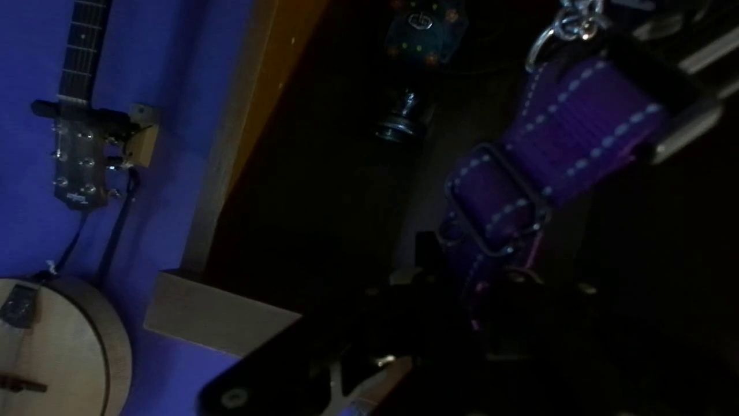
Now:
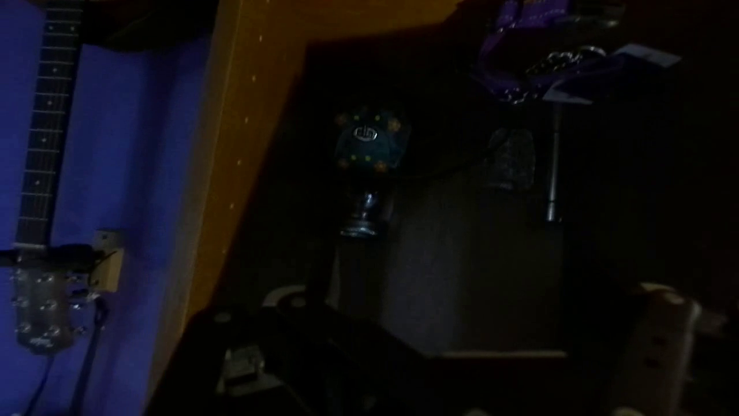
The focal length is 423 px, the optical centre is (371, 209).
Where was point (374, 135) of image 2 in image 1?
[429, 24]
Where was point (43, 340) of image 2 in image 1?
[79, 196]
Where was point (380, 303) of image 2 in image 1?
[407, 205]
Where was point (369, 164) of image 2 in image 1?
[419, 54]
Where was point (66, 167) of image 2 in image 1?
[107, 36]
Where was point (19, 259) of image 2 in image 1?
[62, 110]
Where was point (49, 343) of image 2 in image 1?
[84, 200]
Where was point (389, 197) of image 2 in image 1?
[432, 100]
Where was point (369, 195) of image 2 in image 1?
[412, 94]
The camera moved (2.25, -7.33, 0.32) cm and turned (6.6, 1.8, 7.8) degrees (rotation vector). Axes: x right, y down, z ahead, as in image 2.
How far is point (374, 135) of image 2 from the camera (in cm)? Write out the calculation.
Match in image 1: (429, 24)
Lens distortion: small
Corrected for the turn = (429, 24) rotated by (-6.6, -1.8, -7.8) degrees = (392, 75)
Disparity in y = 75 - 135 = -60 px
Pixels from centre = 75 - 209 = -134 px
Depth = (focal length × move down - pixels from centre × move ahead) / disparity = (423 × (-7.33) - (-134) × 0.32) / (-60) = (-3100.59 - (-42.88)) / (-60) = -3057.71 / (-60) = 51.0 cm
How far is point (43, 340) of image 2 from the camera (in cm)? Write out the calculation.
Match in image 1: (79, 196)
Lens distortion: small
Corrected for the turn = (79, 196) rotated by (-6.6, -1.8, -7.8) degrees = (61, 287)
Disparity in y = 287 - 340 = -53 px
Pixels from centre = 287 - 209 = 78 px
Depth = (focal length × move down - pixels from centre × move ahead) / disparity = (423 × (-7.33) - 78 × 0.32) / (-53) = (-3100.59 - 24.96) / (-53) = -3125.55 / (-53) = 59.0 cm
